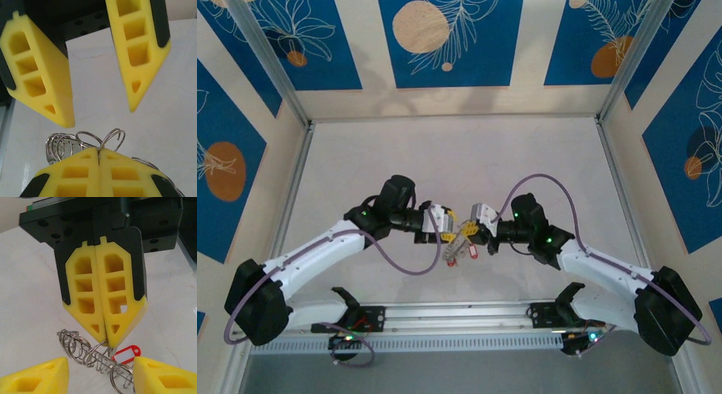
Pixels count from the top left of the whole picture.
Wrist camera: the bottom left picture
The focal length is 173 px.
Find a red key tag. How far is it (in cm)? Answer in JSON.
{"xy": [126, 354], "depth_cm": 26.8}
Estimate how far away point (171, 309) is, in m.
0.286
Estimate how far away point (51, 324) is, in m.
0.342
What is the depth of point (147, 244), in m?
0.136
